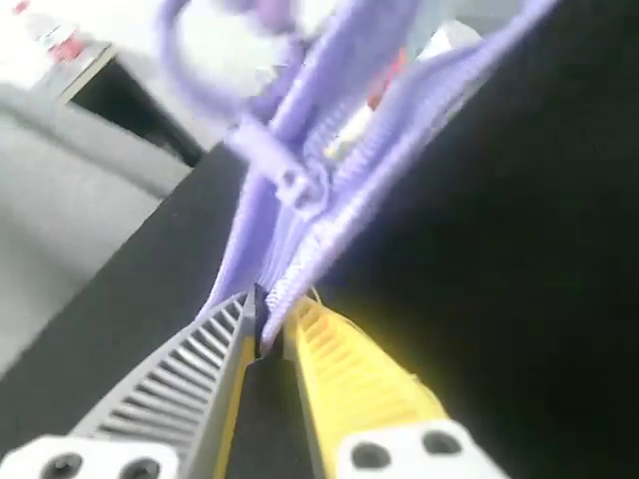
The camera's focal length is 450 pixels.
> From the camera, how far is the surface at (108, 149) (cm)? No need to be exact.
56 cm
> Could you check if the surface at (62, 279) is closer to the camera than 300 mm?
no
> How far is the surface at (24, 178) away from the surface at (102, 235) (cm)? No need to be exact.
9 cm
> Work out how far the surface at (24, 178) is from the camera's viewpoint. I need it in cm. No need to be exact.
47 cm
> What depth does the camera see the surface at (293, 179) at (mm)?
104 mm
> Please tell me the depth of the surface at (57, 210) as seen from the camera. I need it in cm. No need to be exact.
48 cm
